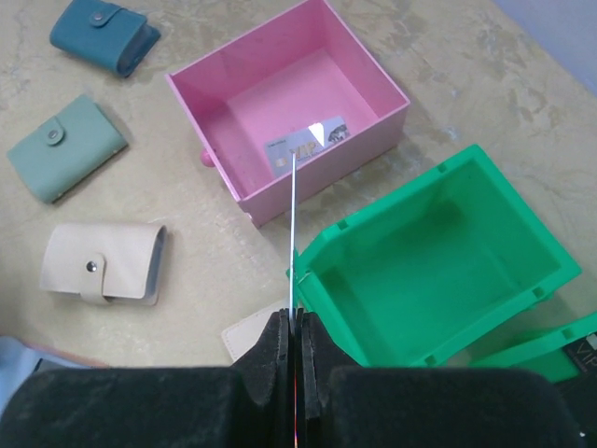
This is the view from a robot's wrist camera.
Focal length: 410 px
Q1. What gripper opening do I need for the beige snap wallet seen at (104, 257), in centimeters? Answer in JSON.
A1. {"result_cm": 7.7}

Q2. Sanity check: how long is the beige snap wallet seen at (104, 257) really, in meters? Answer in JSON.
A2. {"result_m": 0.110}

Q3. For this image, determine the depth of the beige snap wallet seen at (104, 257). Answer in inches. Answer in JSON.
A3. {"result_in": 14.7}

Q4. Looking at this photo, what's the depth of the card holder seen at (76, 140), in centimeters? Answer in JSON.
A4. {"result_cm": 42.3}

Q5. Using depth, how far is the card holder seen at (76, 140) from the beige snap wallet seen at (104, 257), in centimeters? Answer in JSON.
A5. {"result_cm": 14.0}

